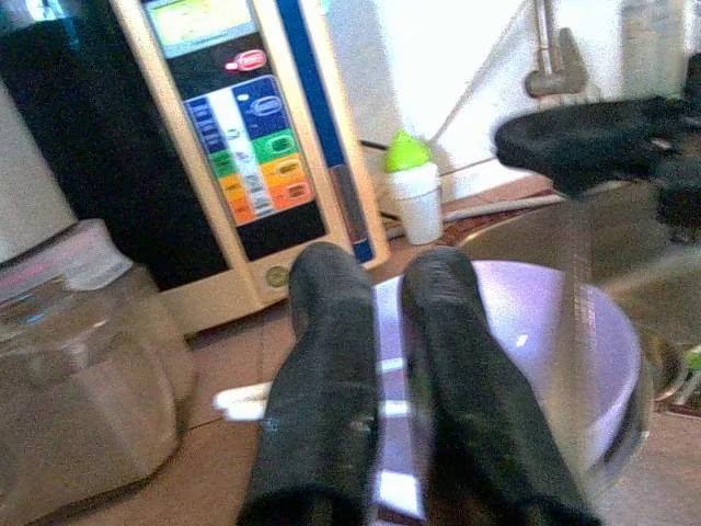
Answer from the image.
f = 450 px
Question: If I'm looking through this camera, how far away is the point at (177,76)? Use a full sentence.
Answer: In camera coordinates, the point at (177,76) has a depth of 12.3 inches.

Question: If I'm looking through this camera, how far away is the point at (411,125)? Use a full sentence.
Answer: In camera coordinates, the point at (411,125) has a depth of 20.8 inches.

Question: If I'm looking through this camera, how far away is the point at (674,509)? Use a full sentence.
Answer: In camera coordinates, the point at (674,509) has a depth of 6.9 inches.

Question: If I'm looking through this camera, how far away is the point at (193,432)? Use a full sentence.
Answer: In camera coordinates, the point at (193,432) has a depth of 11.6 inches.

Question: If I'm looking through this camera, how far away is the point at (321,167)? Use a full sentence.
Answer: In camera coordinates, the point at (321,167) has a depth of 14.0 inches.

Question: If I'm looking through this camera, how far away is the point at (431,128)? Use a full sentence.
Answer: In camera coordinates, the point at (431,128) has a depth of 20.9 inches.

